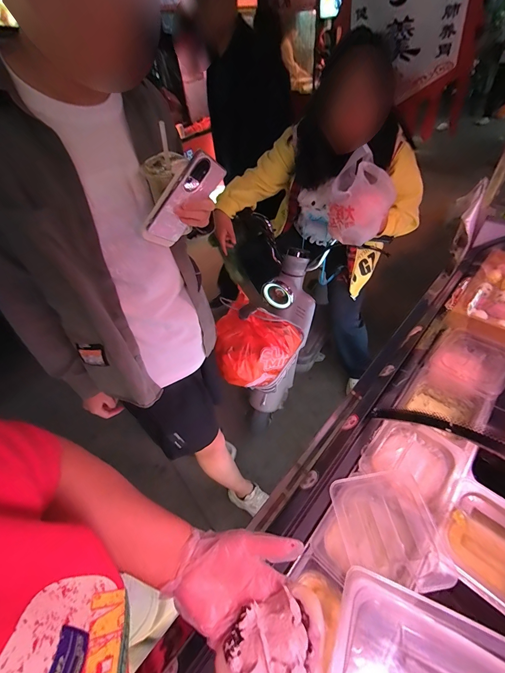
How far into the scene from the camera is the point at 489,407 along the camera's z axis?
2.205 ft

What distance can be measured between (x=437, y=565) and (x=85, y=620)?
0.53 m

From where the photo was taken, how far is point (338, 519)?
555 millimetres

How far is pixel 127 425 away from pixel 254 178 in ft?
4.93

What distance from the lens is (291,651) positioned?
283 millimetres

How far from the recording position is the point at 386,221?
1.01 metres

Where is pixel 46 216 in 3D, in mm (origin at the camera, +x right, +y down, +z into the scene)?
(-329, -191, 467)

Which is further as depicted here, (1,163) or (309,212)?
(309,212)

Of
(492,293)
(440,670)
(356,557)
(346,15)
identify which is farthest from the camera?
(346,15)

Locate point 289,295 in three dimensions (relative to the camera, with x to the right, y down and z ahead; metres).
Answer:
(0.150, -0.164, 1.171)

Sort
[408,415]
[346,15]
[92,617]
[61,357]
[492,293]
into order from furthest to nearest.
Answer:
1. [346,15]
2. [492,293]
3. [61,357]
4. [408,415]
5. [92,617]

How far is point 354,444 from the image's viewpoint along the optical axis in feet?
2.04

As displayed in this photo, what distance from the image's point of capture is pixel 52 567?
21.8 cm

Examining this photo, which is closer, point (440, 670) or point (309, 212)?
point (440, 670)

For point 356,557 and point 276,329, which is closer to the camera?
point 356,557

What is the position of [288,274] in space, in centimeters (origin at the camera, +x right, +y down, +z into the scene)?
(14.4, -25.3, 118.5)

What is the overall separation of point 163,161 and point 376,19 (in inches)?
40.02

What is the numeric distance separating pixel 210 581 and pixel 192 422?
22.82 inches

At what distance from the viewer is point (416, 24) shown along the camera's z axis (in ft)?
2.97

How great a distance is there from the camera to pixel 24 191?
0.45 metres

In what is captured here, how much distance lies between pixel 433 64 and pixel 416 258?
130.7cm

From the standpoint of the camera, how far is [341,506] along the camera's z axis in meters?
0.56

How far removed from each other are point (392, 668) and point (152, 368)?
0.67 m
